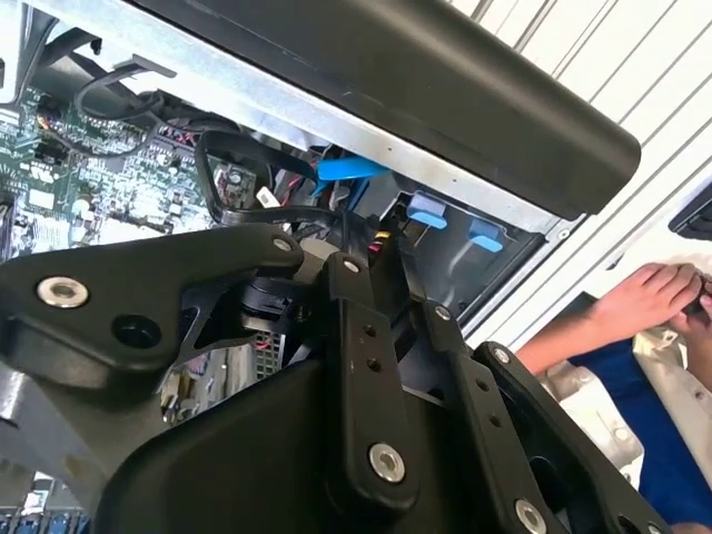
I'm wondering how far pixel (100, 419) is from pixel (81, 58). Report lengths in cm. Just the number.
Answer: 26.7
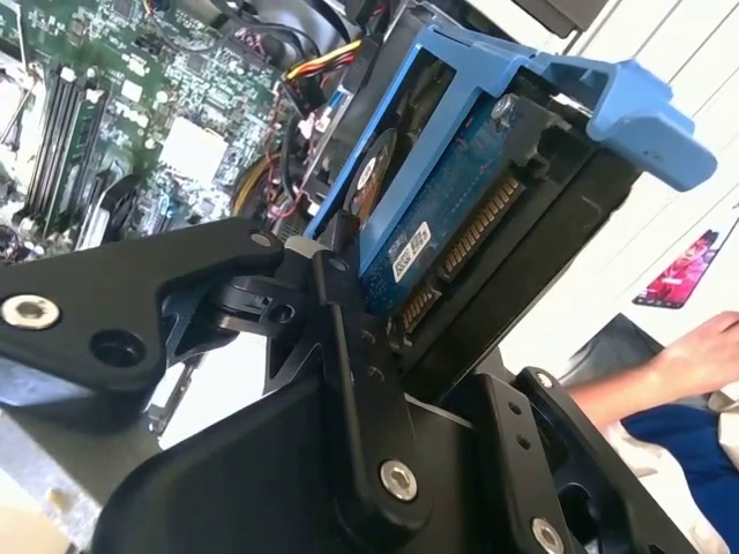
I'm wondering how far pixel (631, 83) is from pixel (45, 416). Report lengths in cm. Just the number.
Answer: 10.6
